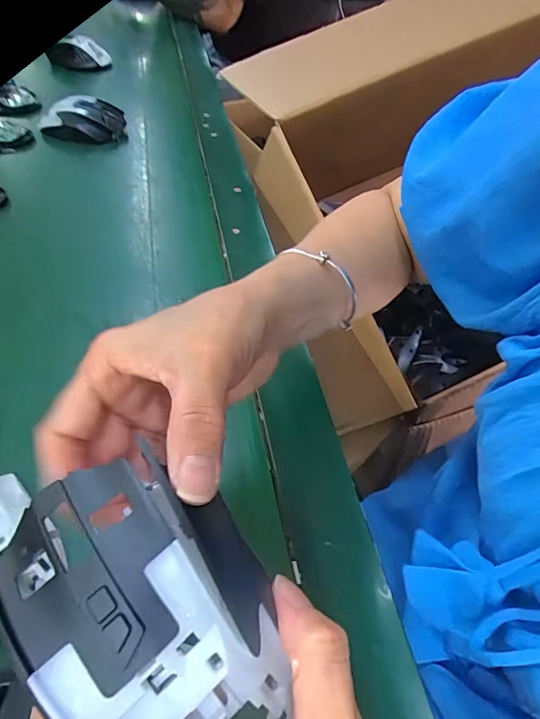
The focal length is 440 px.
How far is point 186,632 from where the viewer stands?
130mm

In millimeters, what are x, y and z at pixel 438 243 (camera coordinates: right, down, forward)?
(98, -67, 256)

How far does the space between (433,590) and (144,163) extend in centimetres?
54.9

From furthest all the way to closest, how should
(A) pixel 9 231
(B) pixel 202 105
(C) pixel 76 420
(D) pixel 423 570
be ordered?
(B) pixel 202 105, (A) pixel 9 231, (D) pixel 423 570, (C) pixel 76 420

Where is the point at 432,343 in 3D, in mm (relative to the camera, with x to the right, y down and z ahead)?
(204, -21, 549)

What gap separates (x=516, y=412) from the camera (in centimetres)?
21.3

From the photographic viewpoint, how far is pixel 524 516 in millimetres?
205

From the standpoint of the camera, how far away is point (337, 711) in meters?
0.130

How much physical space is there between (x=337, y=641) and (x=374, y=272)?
9.12 inches

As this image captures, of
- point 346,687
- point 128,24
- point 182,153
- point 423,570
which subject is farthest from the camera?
point 128,24

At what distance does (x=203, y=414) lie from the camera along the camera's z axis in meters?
0.156

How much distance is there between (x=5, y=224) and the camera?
487 mm

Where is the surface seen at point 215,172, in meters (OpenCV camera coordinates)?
(-0.069, -0.238, 0.557)

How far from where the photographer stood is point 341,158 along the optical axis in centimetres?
63.5

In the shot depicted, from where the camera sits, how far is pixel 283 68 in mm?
685

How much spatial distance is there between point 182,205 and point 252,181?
0.101m

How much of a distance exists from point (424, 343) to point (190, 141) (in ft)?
1.349

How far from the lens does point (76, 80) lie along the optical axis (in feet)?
2.524

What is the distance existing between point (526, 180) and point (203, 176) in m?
0.442

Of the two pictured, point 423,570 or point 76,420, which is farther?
point 423,570

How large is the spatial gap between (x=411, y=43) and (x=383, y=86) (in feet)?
1.475

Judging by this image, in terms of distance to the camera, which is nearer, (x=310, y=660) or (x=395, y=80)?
(x=310, y=660)

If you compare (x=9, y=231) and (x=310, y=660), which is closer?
(x=310, y=660)
